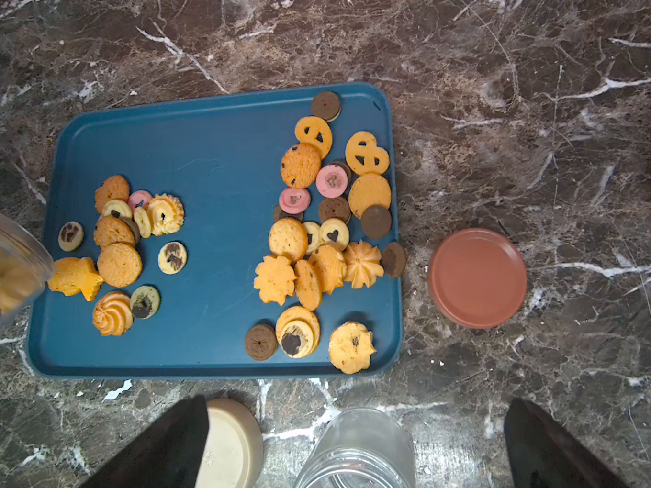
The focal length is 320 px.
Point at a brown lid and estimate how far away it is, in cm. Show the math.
Location: (476, 278)
Endpoints: (428, 278), (527, 278)
Size in pixels = 527 − 428 = 99 px
True size ≈ 8.3 cm
Depth = focal length × true size ÷ size in pixels = 320 × 8.3 ÷ 99 = 26.8 cm
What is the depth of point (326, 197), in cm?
31.3
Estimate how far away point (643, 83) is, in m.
0.31
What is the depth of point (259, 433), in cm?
29.3
